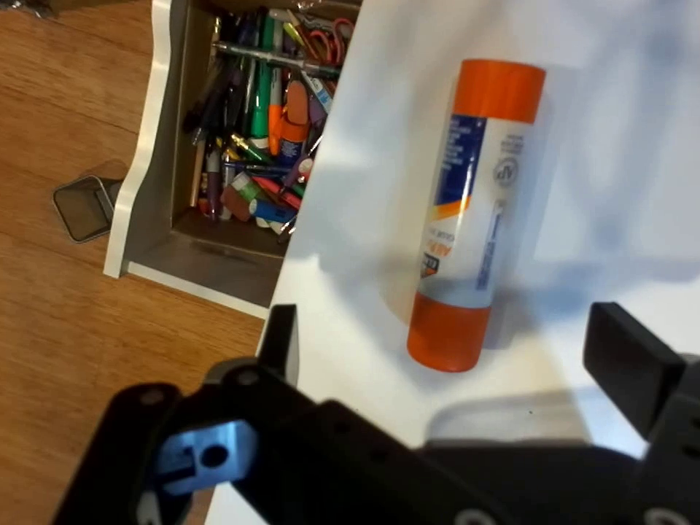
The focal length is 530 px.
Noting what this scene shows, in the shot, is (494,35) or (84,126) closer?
(494,35)

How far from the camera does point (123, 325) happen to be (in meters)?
1.099

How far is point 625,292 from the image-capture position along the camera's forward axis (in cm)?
21.5

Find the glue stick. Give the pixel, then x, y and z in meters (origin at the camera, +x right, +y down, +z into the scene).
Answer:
(477,212), at (0.043, -0.017, 0.183)

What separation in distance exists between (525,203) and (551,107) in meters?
0.036

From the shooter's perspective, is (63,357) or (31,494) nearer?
(63,357)

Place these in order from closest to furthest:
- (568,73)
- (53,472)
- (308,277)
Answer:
(568,73) < (308,277) < (53,472)

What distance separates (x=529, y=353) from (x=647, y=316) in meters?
0.048

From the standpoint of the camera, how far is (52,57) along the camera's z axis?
97.8 cm

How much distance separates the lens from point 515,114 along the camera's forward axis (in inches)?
6.87

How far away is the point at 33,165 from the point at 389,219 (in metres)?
1.047

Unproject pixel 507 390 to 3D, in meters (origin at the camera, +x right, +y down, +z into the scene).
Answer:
(0.068, 0.055, 0.231)

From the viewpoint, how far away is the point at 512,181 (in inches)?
7.23

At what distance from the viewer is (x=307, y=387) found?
0.245 metres

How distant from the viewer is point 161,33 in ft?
1.560

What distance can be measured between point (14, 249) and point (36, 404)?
35.3 centimetres

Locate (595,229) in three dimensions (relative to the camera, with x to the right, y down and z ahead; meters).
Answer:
(0.095, -0.013, 0.210)

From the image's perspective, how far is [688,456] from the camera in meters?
0.084
